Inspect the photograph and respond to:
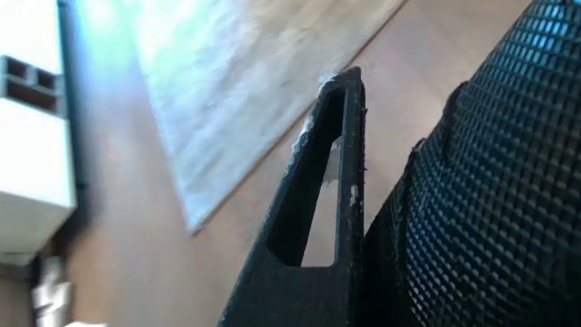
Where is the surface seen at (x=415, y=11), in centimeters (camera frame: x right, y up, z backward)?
(38.9, 47.2, -169.5)

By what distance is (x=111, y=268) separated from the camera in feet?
8.041

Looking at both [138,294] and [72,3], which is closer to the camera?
[138,294]

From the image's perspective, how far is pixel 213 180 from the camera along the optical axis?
2.140 metres

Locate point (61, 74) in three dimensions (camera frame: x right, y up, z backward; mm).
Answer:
(-1231, 499, -3275)

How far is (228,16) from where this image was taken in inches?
95.79

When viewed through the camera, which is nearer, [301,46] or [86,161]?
[301,46]

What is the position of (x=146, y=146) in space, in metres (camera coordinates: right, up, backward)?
(-0.608, 0.080, -2.569)

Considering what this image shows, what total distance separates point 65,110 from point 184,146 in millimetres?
1065

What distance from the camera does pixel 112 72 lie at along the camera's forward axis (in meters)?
3.086

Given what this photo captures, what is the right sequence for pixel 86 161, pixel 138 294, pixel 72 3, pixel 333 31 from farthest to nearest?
pixel 72 3 → pixel 86 161 → pixel 138 294 → pixel 333 31

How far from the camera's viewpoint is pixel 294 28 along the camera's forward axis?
2076 millimetres

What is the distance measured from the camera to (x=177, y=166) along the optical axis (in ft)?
7.689

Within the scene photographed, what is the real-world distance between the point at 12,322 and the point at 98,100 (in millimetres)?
1118

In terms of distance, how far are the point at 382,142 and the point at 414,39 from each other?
1.094 feet

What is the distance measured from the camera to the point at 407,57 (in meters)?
1.657

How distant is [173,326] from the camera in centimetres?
203.9

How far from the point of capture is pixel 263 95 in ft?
6.839

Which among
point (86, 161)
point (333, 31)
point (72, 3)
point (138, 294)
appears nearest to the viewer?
point (333, 31)

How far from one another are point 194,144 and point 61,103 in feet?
3.705

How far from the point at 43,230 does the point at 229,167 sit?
1041 millimetres

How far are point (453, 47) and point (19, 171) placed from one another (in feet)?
6.276
